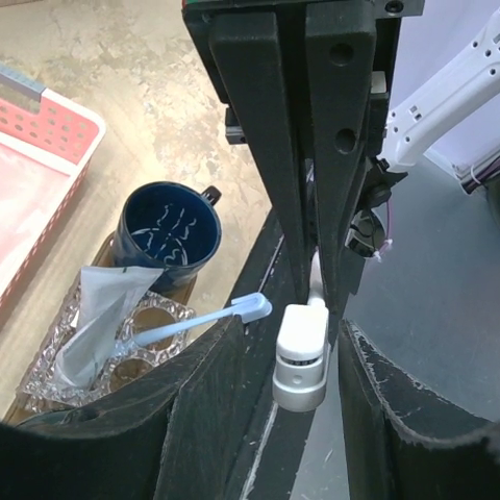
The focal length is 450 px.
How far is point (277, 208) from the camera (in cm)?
18.0
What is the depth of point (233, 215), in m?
0.58
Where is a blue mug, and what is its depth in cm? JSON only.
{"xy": [167, 239], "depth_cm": 46.5}
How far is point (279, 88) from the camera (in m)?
0.15
